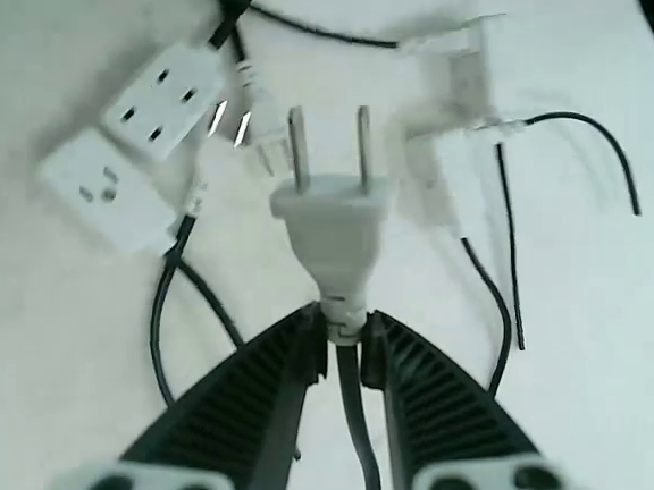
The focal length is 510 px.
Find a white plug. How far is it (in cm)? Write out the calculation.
Pixel: (156, 111)
Endpoints: (126, 144), (211, 50)
Size in pixels = √((211 - 126)² + (144 - 50)²) = 127 px
Real size ≈ 5.4 cm
Depth = focal length · real size / size in pixels = 510 · 5.4 / 127 = 21.7 cm
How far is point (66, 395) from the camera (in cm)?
21.6
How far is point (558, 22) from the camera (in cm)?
31.5
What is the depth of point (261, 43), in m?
0.239
